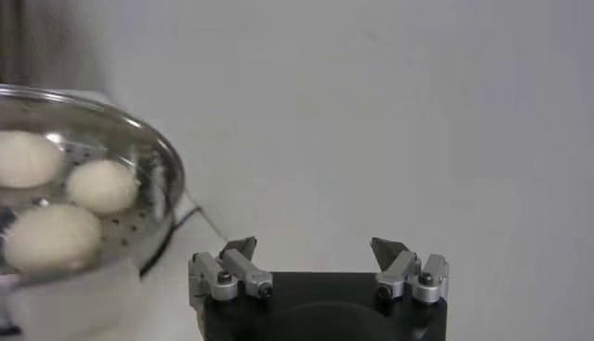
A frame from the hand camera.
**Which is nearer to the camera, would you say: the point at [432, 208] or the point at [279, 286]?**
the point at [279, 286]

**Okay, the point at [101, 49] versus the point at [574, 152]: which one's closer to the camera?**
the point at [574, 152]

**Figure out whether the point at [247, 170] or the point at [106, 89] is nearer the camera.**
the point at [247, 170]

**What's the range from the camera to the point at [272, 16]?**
45cm

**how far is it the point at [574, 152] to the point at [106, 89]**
98cm

